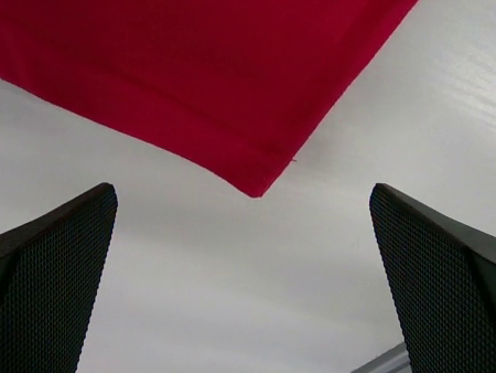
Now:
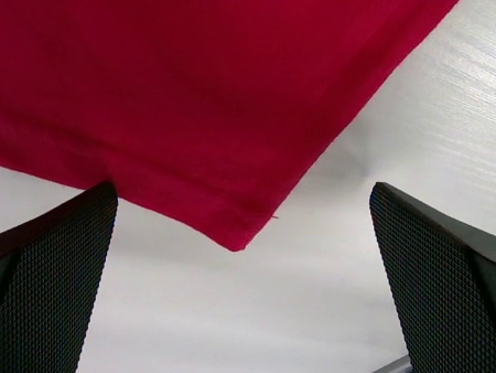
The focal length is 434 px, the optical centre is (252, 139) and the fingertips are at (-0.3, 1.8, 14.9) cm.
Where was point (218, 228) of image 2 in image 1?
[237, 173]
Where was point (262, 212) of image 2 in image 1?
[282, 156]
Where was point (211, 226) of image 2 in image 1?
[229, 170]
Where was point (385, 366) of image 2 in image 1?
[389, 351]
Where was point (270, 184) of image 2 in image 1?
[289, 127]
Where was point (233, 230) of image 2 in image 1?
[252, 174]
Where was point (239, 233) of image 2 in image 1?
[258, 178]
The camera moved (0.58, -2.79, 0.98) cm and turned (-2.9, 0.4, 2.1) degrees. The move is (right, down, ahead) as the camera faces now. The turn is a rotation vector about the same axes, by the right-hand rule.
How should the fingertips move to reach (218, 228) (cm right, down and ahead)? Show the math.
Same point in image 1: (237, 173)
Lens distortion: small
With the camera's turn undone = (237, 173) rotated by (2.9, -0.4, -2.1) degrees = (235, 152)
Disparity in y = 152 - 228 = -76 px
Pixels from centre = 152 - 139 = 13 px
Depth = (focal length * move down - pixels from centre * move ahead) / disparity = (434 * (-2.79) - 13 * 0.98) / (-76) = (-1210.86 - 12.74) / (-76) = -1223.6 / (-76) = 16.1 cm
Right of the camera = (x - centre x) * depth / focal length = (218 - 252) * 16.1 / 434 = -1.3 cm
Down from the camera = (y - centre y) * depth / focal length = (228 - 139) * 16.1 / 434 = 3.3 cm
Offset = (right, down, depth) - fingertips = (-1.3, 3.3, 16.1) - (-0.3, 1.8, 14.9) = (-1.0, 1.5, 1.2) cm
Is that point where the fingertips would close? no
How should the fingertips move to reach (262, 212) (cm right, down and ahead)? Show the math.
Same point in image 1: (282, 156)
Lens distortion: small
With the camera's turn undone = (282, 156) rotated by (2.9, -0.4, -2.1) degrees = (279, 133)
Disparity in y = 133 - 212 = -79 px
Pixels from centre = 133 - 139 = -6 px
Depth = (focal length * move down - pixels from centre * move ahead) / disparity = (434 * (-2.79) - (-6) * 0.98) / (-79) = (-1210.86 - (-5.88)) / (-79) = -1204.98 / (-79) = 15.3 cm
Right of the camera = (x - centre x) * depth / focal length = (262 - 252) * 15.3 / 434 = 0.4 cm
Down from the camera = (y - centre y) * depth / focal length = (212 - 139) * 15.3 / 434 = 2.6 cm
Offset = (right, down, depth) - fingertips = (0.4, 2.6, 15.3) - (-0.3, 1.8, 14.9) = (0.7, 0.8, 0.4) cm
Is that point where the fingertips would close? yes
